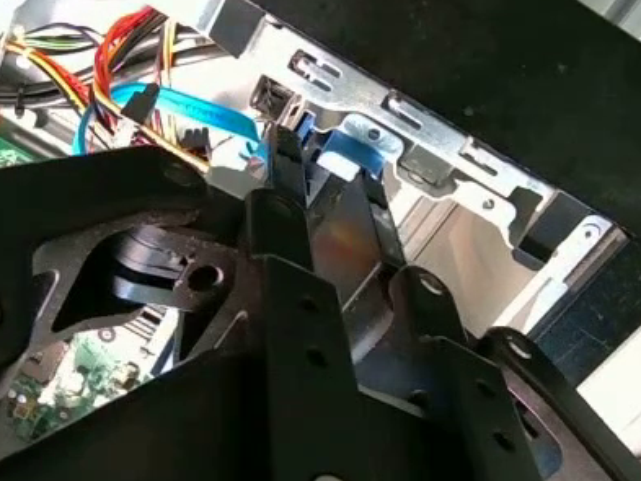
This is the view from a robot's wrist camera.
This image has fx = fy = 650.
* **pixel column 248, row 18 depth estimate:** 0.148 m
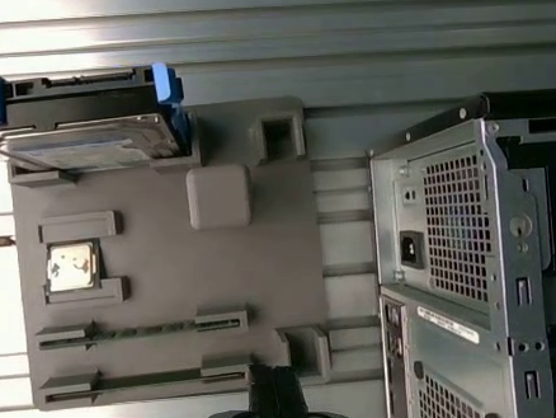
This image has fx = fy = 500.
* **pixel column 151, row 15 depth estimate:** 0.368 m
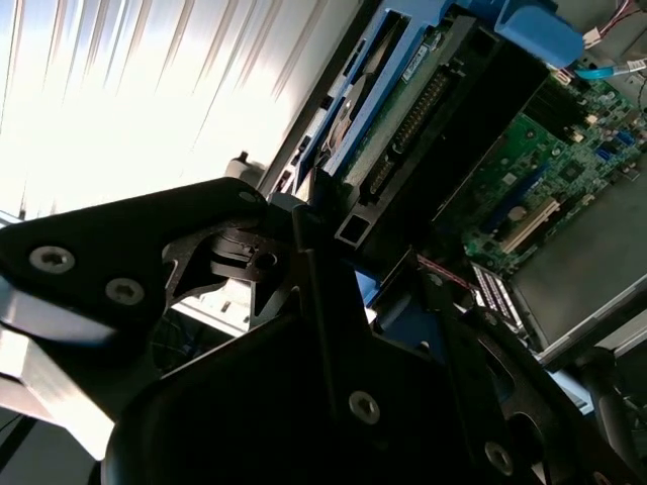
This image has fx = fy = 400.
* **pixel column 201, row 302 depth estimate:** 0.633 m
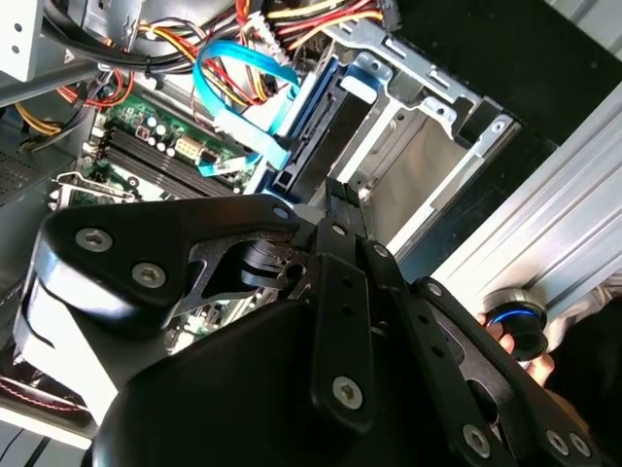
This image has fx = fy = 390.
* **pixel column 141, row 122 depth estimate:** 0.334 m
